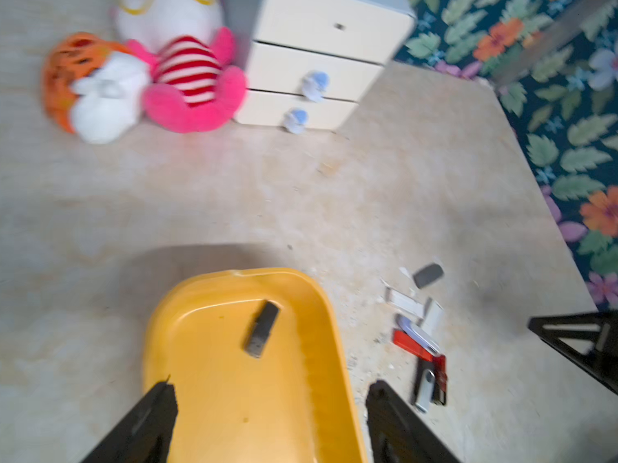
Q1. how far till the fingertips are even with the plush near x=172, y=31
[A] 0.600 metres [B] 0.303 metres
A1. B

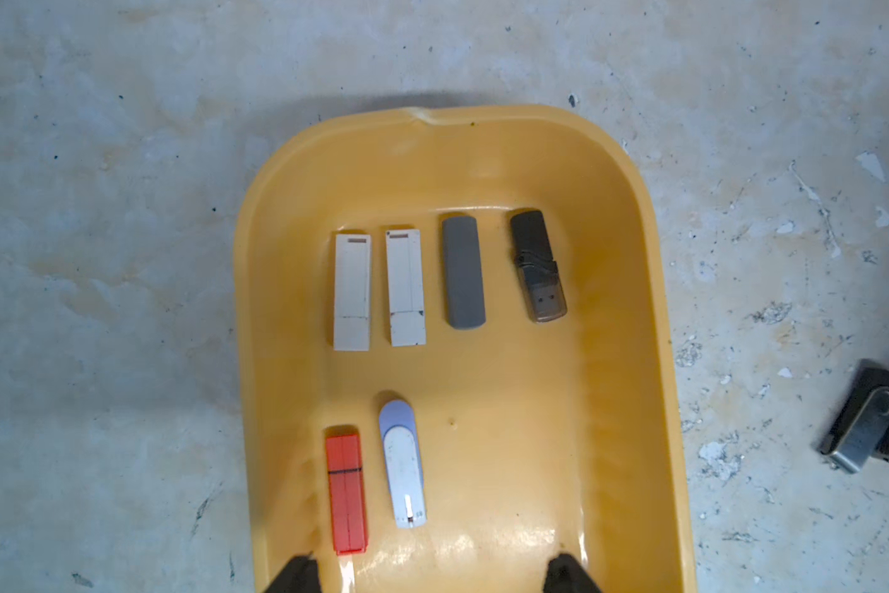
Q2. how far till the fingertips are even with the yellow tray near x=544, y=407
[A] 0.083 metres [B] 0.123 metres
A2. B

